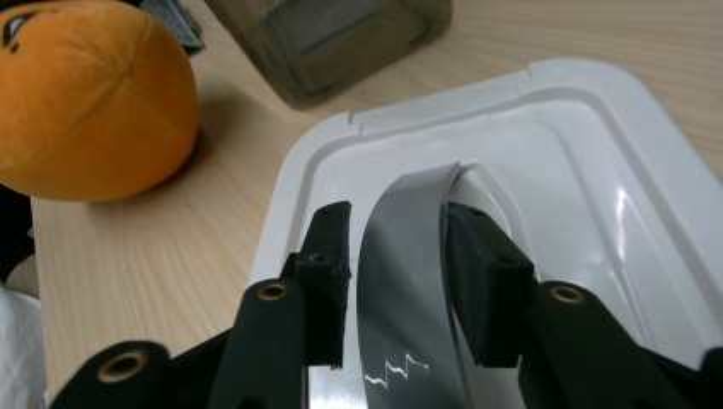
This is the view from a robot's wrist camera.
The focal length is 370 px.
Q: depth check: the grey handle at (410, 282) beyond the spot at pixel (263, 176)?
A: no
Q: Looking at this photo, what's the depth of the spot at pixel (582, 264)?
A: 12.7 cm
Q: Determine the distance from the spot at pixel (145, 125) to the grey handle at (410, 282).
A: 18.3 cm
